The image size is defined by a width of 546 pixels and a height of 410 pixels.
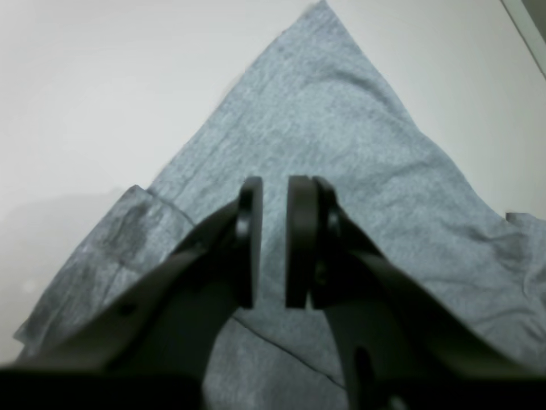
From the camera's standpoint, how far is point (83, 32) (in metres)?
0.23

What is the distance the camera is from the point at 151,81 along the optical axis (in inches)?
9.74

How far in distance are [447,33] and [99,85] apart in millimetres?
432

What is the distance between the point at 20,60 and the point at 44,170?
2.96 inches

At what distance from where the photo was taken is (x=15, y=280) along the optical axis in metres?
0.21

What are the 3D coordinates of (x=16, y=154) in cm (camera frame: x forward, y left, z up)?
(21.0, 16.9, 3.4)

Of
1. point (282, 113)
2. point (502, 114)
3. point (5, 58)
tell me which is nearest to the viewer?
point (5, 58)

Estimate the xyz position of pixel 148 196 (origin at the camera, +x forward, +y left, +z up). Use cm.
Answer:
(23.6, 9.3, 0.6)

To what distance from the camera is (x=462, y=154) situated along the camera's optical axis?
413mm

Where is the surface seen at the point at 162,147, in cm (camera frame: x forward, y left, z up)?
(24.8, 8.7, 4.5)

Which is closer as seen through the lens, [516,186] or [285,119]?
[285,119]

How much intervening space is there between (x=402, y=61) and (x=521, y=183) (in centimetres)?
29.8

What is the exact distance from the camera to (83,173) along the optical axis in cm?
22.5

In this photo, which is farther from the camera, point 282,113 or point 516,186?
point 516,186

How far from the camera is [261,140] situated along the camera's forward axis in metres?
0.28

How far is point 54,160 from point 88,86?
59mm

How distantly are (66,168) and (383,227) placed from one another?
0.29 meters

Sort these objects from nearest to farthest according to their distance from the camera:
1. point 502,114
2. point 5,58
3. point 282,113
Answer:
point 5,58, point 282,113, point 502,114

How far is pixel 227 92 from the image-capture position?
0.27 metres

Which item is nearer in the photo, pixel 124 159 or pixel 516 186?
pixel 124 159

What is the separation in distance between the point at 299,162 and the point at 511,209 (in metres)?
0.39

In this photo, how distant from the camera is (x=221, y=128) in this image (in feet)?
0.87

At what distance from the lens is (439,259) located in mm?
362
